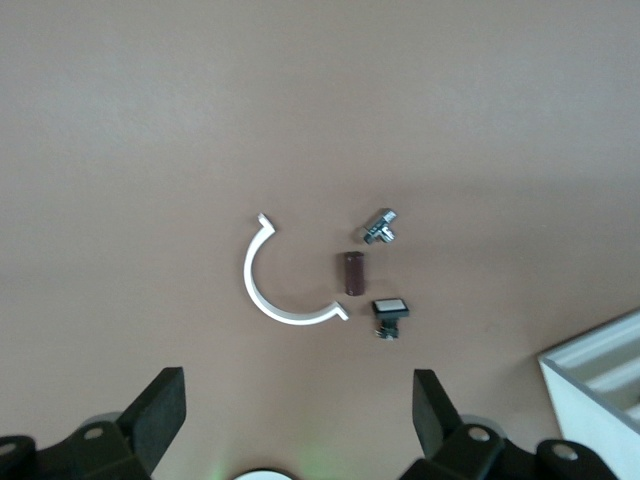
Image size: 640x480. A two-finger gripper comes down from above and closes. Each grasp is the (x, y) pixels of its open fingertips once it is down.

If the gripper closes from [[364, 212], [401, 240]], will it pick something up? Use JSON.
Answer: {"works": true}

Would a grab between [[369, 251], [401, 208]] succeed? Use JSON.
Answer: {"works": true}

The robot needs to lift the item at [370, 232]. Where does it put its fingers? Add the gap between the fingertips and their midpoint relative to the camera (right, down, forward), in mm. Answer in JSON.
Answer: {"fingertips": [[369, 215], [393, 242]], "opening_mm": 57, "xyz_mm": [86, -22, 571]}

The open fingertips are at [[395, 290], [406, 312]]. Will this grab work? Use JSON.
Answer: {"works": true}

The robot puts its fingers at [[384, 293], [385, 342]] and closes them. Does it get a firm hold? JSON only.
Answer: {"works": true}

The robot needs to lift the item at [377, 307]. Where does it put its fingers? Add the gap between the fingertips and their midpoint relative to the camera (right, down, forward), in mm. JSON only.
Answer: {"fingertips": [[388, 342], [394, 291]], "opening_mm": 87, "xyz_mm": [106, 115, 605]}

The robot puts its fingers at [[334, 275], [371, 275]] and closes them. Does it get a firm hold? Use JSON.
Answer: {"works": true}

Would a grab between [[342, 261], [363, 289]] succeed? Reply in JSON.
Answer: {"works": false, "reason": "finger_hits_object"}

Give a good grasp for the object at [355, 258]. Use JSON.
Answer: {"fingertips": [[338, 273], [368, 271]]}

